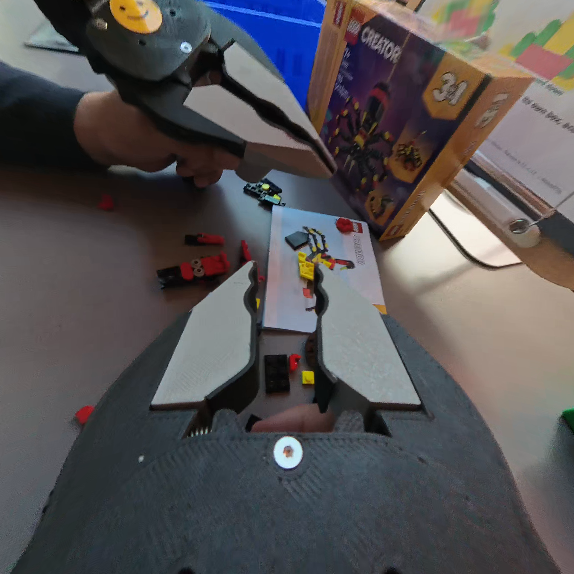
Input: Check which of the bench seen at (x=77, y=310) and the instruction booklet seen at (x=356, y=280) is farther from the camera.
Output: the instruction booklet
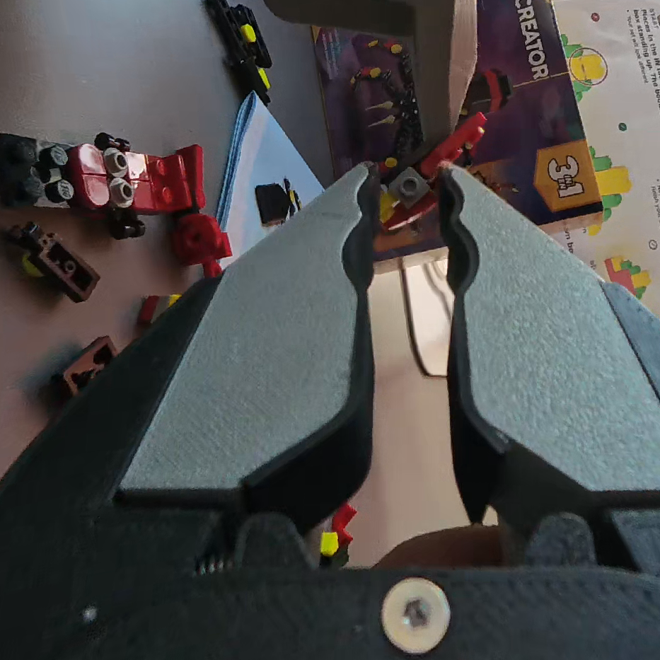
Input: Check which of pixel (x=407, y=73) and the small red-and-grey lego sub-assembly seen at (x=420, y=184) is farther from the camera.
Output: pixel (x=407, y=73)
